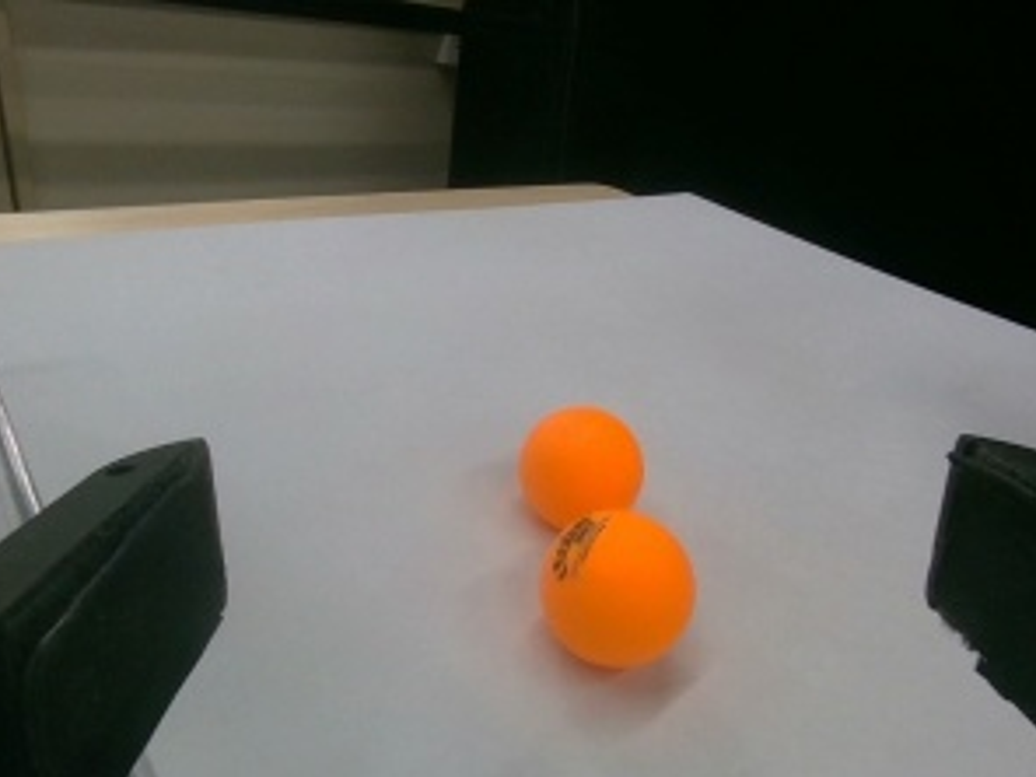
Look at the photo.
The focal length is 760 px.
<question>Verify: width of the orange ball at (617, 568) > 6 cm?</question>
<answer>no</answer>
